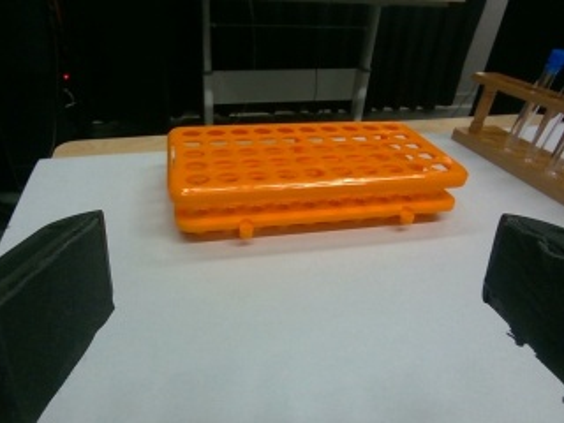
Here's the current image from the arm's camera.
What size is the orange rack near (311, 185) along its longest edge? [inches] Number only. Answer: 10
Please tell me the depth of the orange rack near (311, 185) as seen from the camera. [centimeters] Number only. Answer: 29
